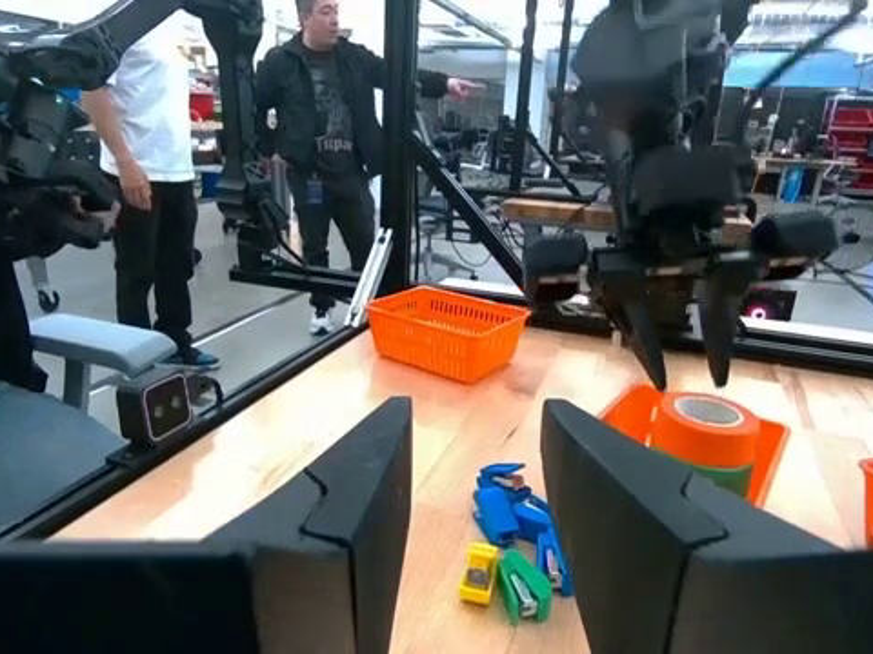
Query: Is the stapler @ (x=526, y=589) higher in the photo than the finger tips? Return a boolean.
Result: False
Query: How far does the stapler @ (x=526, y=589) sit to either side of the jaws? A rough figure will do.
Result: 4 cm right
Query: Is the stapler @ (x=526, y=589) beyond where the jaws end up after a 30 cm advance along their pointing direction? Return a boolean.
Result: False
